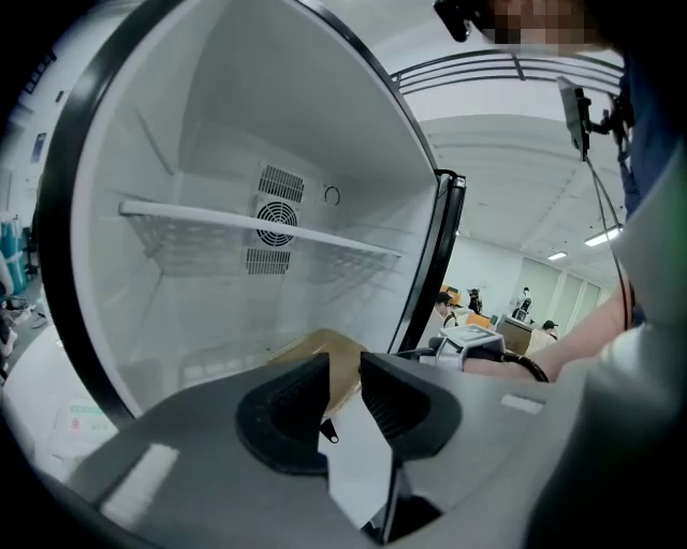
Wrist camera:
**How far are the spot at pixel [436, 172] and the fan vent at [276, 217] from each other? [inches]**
I get 12.1 in.

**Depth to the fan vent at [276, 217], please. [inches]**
10.7 in.

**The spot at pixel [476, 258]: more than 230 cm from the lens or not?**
yes

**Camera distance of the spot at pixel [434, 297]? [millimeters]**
Somewhere near 293 mm.

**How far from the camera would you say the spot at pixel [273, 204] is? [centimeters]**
26.3 cm.

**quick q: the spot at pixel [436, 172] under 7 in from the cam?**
no

